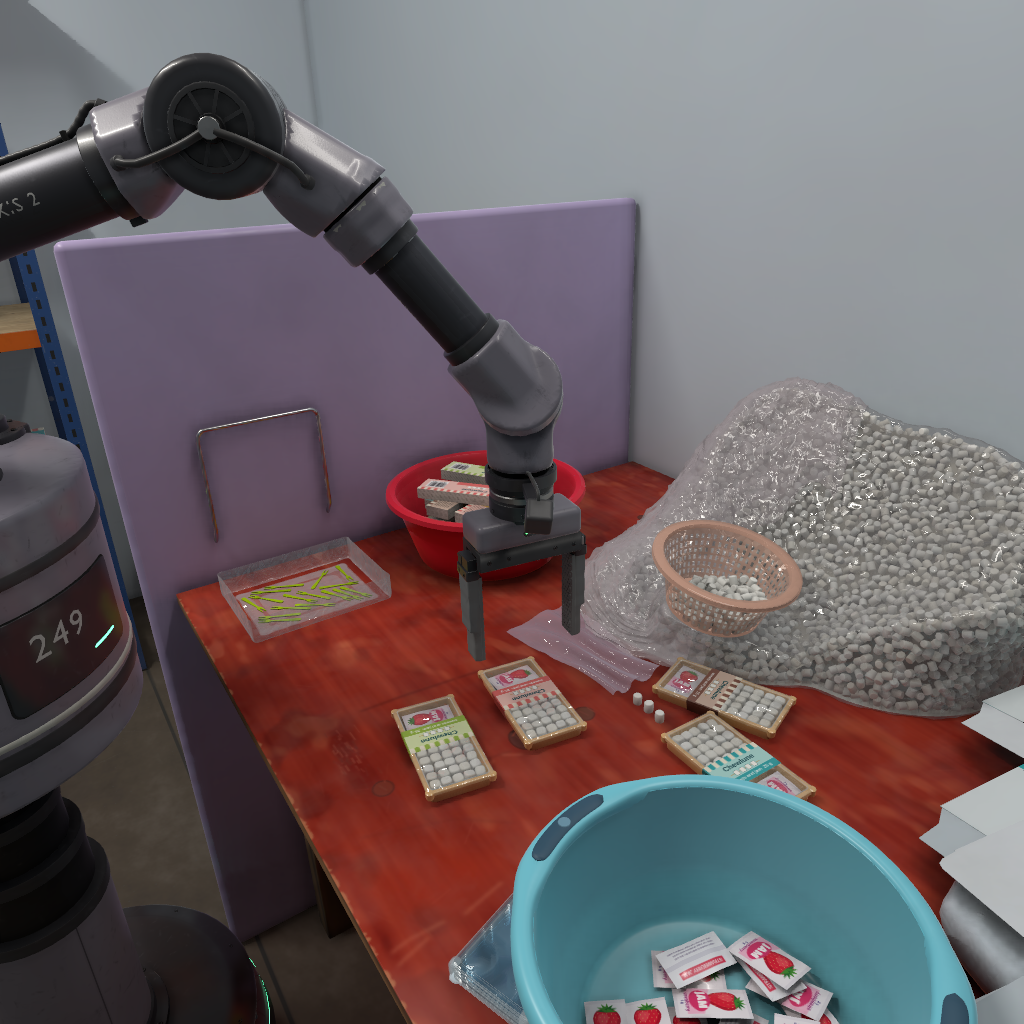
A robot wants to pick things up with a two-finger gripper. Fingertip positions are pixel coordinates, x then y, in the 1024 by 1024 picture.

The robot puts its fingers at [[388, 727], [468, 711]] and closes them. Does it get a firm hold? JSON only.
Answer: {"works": false, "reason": "off_balance"}

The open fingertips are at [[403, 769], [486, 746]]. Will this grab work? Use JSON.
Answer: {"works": true}

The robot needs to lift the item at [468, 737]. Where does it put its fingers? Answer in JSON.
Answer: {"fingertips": [[398, 762], [482, 737]]}

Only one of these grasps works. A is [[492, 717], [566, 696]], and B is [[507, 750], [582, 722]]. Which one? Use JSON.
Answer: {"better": "A", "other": "off_balance"}

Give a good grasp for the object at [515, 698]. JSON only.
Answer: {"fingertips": [[491, 717], [565, 694]]}

